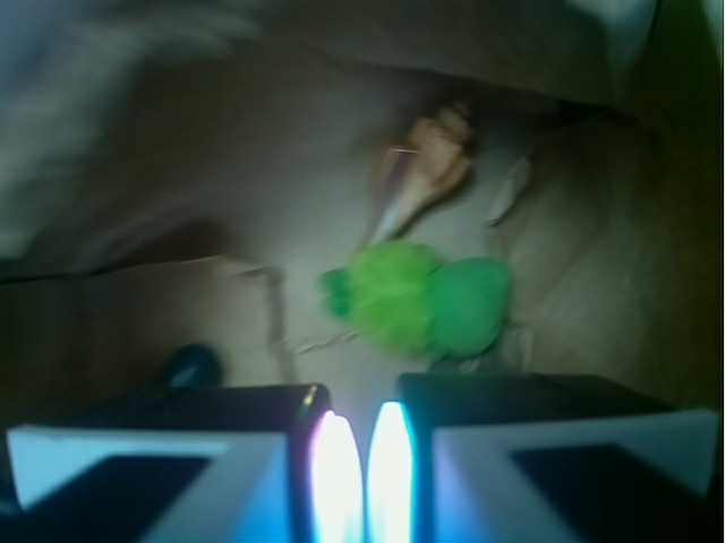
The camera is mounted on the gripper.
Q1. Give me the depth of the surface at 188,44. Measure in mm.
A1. 89 millimeters

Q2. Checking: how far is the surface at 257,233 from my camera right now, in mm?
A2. 173 millimeters

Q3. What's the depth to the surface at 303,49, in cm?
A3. 11.6 centimeters

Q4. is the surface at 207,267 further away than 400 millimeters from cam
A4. no

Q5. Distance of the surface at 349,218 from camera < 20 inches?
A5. yes

